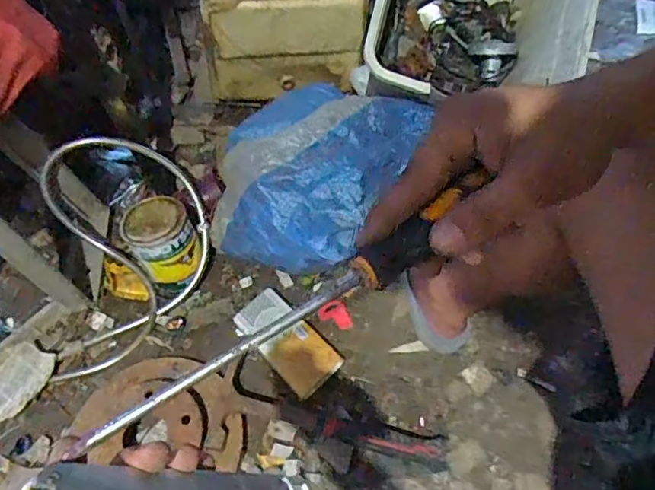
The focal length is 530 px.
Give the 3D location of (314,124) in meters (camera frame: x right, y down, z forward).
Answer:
(-0.020, -0.179, 0.788)

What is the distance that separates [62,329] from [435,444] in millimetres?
618

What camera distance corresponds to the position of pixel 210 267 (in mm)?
927

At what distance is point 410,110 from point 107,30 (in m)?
0.666

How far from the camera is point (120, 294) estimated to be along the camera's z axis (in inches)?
35.47

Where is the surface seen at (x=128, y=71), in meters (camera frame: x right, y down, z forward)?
(-0.407, -0.356, 1.090)

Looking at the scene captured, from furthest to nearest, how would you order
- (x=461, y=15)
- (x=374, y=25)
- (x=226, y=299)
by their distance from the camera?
(x=461, y=15)
(x=226, y=299)
(x=374, y=25)

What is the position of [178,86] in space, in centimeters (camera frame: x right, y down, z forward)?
(-32.1, -34.2, 114.9)

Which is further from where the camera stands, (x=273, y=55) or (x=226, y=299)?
(x=273, y=55)

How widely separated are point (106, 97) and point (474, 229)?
3.172 ft

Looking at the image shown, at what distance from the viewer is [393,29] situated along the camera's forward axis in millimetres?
914

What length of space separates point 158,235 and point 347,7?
52.0cm

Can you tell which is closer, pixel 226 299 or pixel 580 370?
pixel 580 370

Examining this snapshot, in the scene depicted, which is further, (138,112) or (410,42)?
(138,112)

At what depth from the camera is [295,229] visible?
0.781 metres

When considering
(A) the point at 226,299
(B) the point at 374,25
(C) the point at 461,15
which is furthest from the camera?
(C) the point at 461,15

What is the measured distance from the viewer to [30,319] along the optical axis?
2.910 feet

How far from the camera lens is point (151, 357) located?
33.40 inches

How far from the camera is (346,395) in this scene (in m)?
0.791

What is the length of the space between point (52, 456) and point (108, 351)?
16.7 cm

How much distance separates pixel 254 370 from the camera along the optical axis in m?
0.791

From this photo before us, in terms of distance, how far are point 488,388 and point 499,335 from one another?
0.284ft

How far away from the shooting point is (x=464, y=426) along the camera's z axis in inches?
30.02
